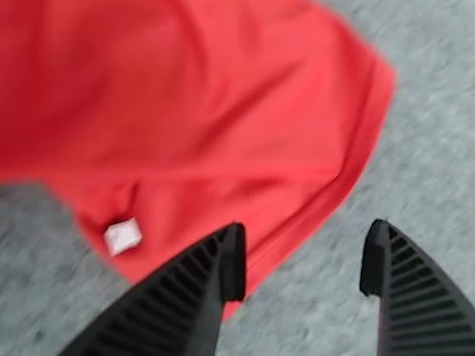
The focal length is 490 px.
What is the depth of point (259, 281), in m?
0.29
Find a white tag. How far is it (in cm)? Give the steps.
Pixel: (120, 236)
Endpoints: (118, 223), (127, 248)
Size in pixels = √((127 − 118)² + (248 − 223)²) = 27 px
True size ≈ 1.5 cm
Distance from the camera = focal length × true size / size in pixels = 490 × 1.5 / 27 = 27.2 cm
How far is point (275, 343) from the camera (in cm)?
27.9
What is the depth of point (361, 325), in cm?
29.4
